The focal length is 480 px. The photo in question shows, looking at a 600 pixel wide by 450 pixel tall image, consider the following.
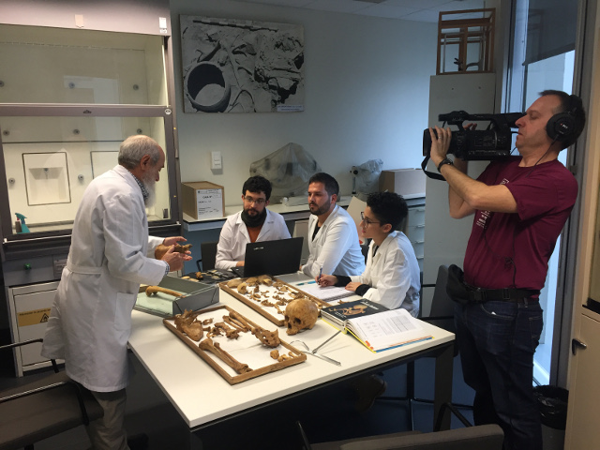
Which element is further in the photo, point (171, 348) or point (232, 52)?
point (232, 52)

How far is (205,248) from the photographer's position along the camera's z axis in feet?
9.84

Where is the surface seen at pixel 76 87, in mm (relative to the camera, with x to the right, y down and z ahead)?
(-1445, -888, 3086)

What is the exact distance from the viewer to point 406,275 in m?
2.14

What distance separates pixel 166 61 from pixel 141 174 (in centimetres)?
135

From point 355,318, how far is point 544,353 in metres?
1.66

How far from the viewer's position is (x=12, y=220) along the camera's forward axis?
9.09 feet

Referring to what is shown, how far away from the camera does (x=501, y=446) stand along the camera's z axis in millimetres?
1094

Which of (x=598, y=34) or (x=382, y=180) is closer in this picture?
(x=598, y=34)

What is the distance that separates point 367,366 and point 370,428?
3.11 ft

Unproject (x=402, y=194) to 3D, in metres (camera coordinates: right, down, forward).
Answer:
(0.96, -0.29, 4.48)

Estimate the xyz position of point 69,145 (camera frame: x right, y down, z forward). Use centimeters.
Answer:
(-150, -52, 312)

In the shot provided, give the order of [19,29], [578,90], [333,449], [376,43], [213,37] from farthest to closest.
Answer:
[376,43] → [213,37] → [19,29] → [578,90] → [333,449]

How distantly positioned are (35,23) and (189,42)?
50.4 inches

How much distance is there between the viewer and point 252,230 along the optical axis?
2.93 meters

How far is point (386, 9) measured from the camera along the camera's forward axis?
4.30 metres

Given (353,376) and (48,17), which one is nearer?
(353,376)

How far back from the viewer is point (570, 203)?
5.18 ft

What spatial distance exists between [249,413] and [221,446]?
3.40ft

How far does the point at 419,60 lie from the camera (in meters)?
4.88

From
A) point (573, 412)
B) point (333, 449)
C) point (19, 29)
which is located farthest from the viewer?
point (19, 29)

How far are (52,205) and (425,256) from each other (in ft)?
8.26

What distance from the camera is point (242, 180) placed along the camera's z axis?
4.14m
